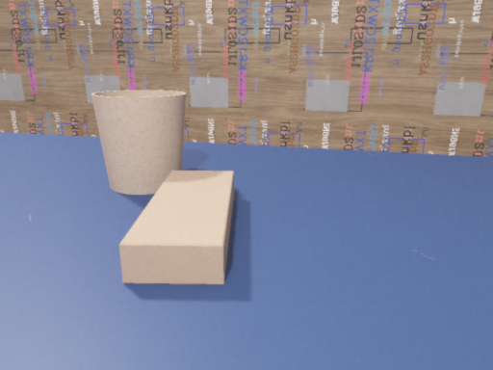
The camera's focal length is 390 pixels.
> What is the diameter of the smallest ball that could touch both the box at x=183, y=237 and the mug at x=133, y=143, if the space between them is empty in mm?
14
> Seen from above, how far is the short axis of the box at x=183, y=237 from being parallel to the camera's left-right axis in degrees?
0
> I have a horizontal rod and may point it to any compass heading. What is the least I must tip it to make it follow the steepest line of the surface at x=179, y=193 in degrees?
0
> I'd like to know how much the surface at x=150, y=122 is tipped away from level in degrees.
85
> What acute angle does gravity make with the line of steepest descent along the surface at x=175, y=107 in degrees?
5
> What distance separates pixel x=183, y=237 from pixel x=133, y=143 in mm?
153
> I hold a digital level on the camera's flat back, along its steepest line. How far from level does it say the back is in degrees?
72
